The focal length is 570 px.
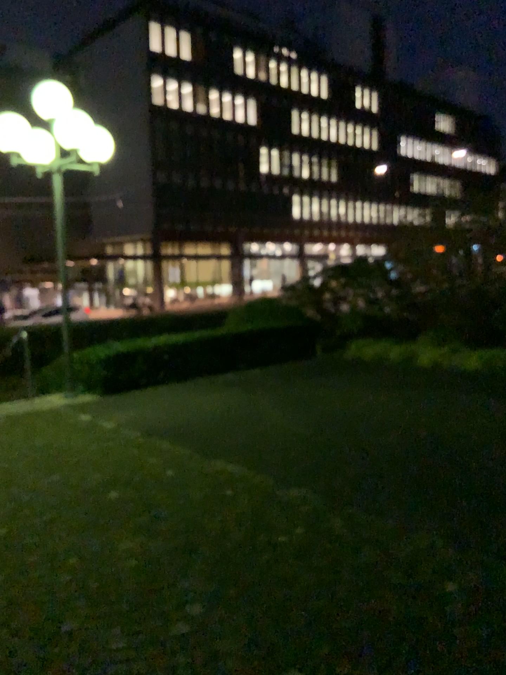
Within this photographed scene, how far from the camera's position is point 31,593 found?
289 cm

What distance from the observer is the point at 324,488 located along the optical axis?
4.22 meters

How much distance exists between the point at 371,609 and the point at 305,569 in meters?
0.47

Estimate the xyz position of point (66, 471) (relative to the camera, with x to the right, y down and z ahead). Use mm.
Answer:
(-1539, 1173, 4734)

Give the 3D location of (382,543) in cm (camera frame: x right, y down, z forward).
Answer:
(75, 123, 331)

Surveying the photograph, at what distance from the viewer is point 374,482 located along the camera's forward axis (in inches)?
169

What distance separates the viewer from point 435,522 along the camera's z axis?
11.8 feet

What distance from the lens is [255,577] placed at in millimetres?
2975

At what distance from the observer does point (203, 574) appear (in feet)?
9.90

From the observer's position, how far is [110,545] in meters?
3.37

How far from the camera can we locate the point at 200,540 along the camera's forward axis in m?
3.42

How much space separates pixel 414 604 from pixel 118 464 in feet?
9.54

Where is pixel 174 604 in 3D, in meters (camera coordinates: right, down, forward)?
(-0.37, 1.32, 2.75)

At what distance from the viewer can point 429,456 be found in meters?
4.82
